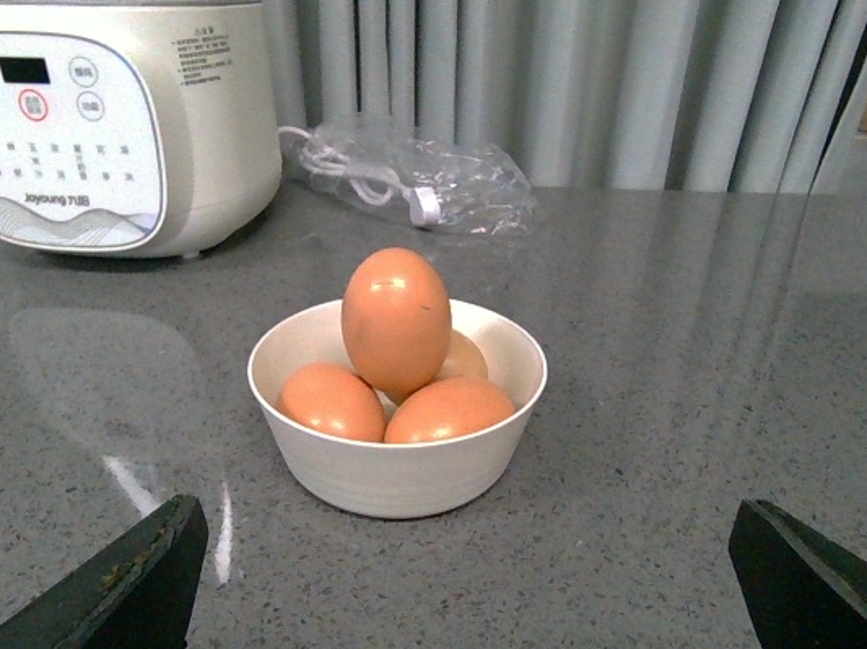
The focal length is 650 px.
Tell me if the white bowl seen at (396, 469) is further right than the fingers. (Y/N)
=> N
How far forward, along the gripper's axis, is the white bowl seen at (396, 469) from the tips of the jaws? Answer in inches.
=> 4 in
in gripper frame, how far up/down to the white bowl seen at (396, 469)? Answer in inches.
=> 3 in down
